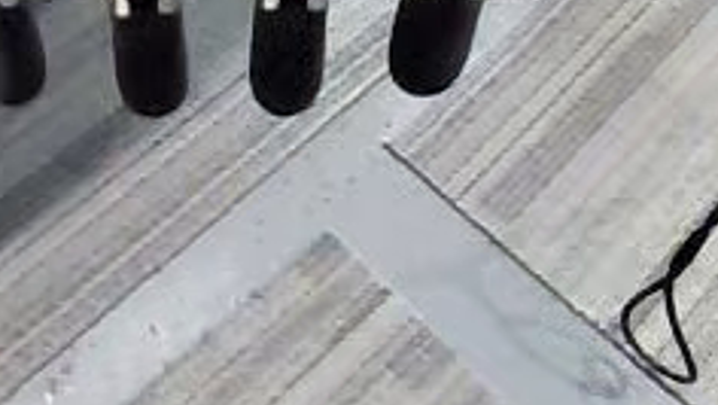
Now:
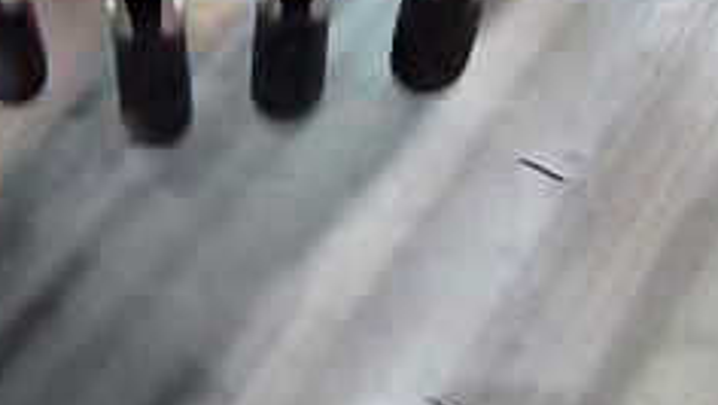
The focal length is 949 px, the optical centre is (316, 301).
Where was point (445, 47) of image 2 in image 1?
on the gripper
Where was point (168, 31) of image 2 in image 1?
on the gripper
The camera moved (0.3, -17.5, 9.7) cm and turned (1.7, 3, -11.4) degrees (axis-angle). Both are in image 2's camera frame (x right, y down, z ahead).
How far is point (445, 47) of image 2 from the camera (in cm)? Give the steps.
In image 1: it moves with the camera, so can't triangulate
Estimated depth ~ 17.8 cm
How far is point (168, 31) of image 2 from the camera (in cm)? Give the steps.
In image 1: it moves with the camera, so can't triangulate
Estimated depth ~ 15.1 cm
